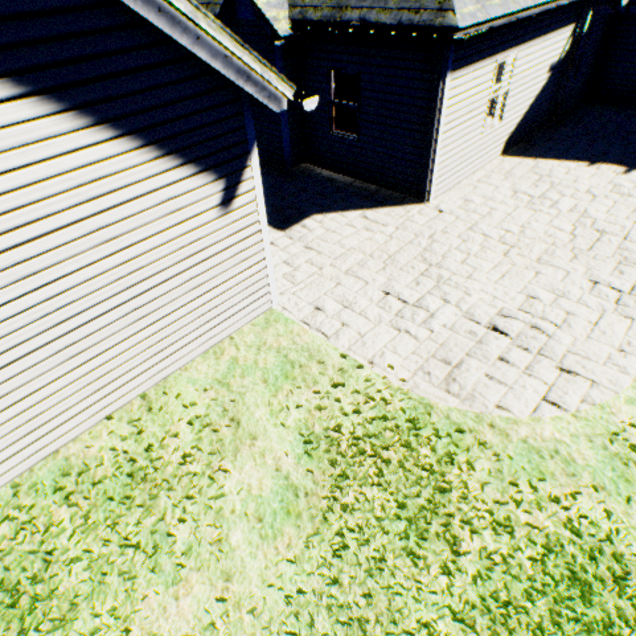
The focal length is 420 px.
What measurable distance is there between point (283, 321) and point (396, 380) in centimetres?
211

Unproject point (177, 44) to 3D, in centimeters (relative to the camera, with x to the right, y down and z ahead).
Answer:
(-132, -257, 386)

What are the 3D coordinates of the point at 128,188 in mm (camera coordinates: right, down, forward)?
(-2089, -1431, 4551)

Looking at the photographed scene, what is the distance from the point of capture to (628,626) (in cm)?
386

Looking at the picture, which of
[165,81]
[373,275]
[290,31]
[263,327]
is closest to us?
[165,81]

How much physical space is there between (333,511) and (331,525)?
145mm

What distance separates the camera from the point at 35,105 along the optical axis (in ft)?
11.8

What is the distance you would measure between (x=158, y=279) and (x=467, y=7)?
24.3 ft

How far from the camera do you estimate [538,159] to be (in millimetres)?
11418

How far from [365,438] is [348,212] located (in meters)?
5.90

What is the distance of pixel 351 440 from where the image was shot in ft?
17.2

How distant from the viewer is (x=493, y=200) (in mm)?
9830

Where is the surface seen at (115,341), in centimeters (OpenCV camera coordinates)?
(-258, 30, 529)

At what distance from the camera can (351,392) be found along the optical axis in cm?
584

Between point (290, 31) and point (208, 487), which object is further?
point (290, 31)

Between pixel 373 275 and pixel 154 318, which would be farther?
pixel 373 275

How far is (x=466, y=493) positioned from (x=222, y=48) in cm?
527

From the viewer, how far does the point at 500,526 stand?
450cm

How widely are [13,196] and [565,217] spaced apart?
969 centimetres

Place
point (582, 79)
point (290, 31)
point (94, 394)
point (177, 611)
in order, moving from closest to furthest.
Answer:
point (177, 611) → point (94, 394) → point (290, 31) → point (582, 79)

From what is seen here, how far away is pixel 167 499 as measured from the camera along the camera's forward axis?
485 centimetres

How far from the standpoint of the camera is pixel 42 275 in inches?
169

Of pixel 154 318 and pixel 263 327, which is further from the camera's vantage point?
pixel 263 327
